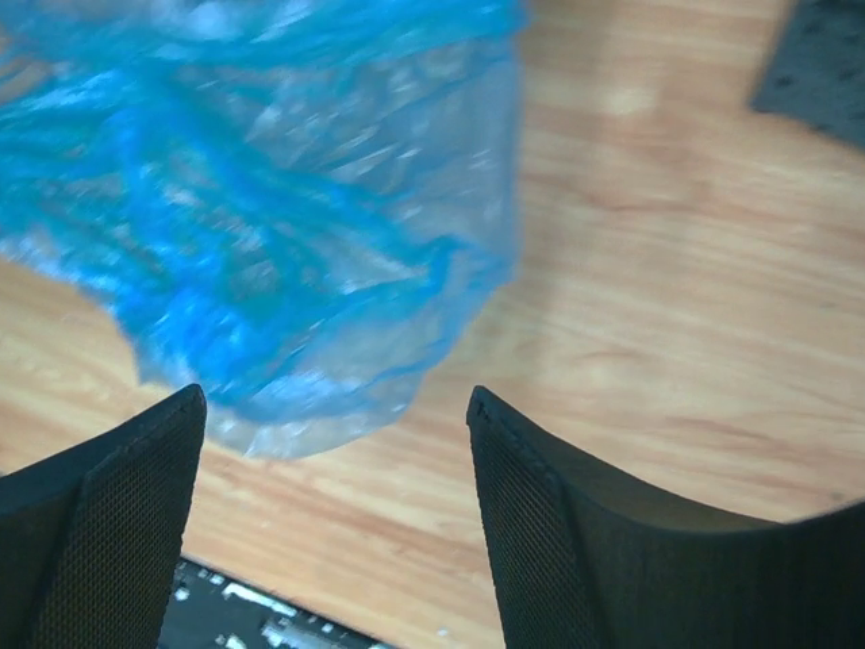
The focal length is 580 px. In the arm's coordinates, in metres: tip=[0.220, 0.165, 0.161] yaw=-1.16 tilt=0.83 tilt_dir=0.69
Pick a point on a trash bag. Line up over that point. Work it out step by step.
Trash bag: pixel (230, 158)
Where the gripper would land: (432, 340)
Error right in the image ≈ -0.103 m
Error up in the image ≈ 0.092 m
Image right, in the arm's axes = (cos(yaw), sin(yaw)) = (cos(-1.16), sin(-1.16)) = (0.399, -0.917)
Image up, in the arm's axes = (-sin(yaw), cos(yaw)) = (0.917, 0.399)
Move = error right * image right + error up * image up = -0.103 * (0.399, -0.917) + 0.092 * (0.917, 0.399) = (0.043, 0.131) m
Target = tip + move = (0.220, 0.165) + (0.043, 0.131) = (0.263, 0.296) m
Length of the move = sqrt(0.043^2 + 0.131^2) = 0.138 m
Lined up already (within 0.02 m)? 0.138 >= 0.02, so no
